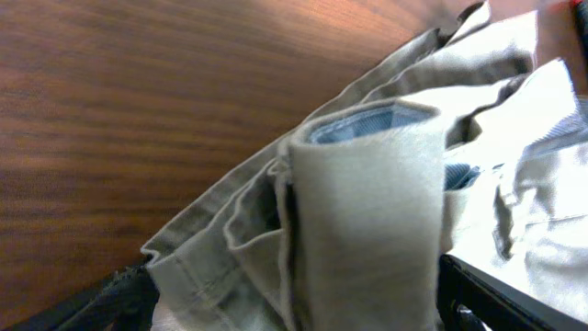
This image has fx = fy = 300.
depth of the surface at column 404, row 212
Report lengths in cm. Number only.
7.5

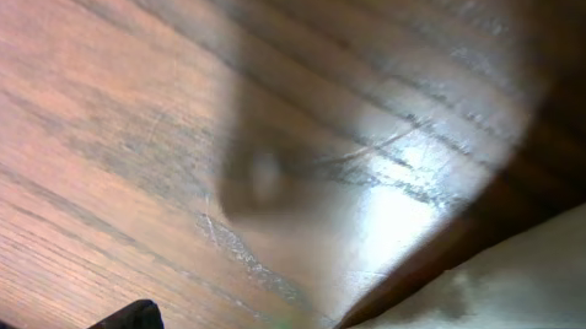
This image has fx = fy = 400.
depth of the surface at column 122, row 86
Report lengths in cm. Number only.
10.2

